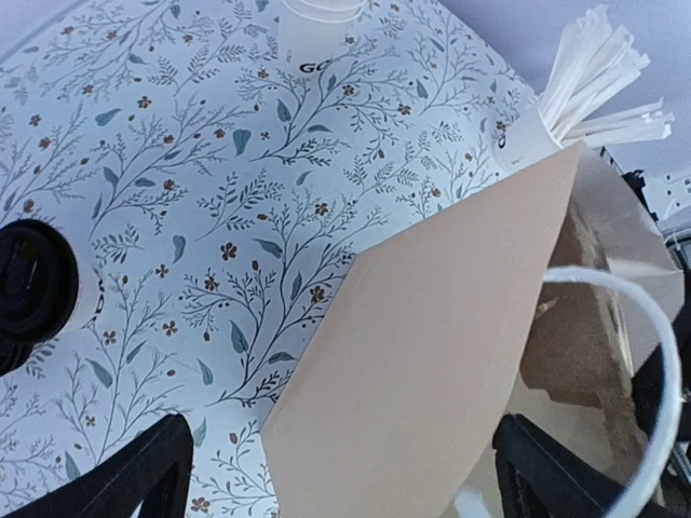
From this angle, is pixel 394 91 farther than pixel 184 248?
Yes

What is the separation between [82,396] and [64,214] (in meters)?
0.182

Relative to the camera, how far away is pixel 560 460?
0.063 metres

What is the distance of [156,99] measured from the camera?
35.2 cm

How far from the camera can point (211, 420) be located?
306mm

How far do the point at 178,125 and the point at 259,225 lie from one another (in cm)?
14.4

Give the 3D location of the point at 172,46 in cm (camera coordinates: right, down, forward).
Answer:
(-20.9, -25.4, 37.0)

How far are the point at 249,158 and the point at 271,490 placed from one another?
13.37 inches

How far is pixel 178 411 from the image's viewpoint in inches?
11.77

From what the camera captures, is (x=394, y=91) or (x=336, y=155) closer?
(x=336, y=155)

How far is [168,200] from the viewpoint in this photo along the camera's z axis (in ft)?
1.104

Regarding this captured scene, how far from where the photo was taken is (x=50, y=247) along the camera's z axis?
0.629 feet

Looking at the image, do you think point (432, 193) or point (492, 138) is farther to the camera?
point (492, 138)

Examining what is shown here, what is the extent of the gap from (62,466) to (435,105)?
0.613 m

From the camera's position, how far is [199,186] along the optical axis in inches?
13.72

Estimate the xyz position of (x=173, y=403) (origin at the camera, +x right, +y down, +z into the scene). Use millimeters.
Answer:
(-157, 139, 299)

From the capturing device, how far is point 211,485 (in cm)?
29.0

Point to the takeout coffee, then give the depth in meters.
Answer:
(32, 284), 0.183 meters
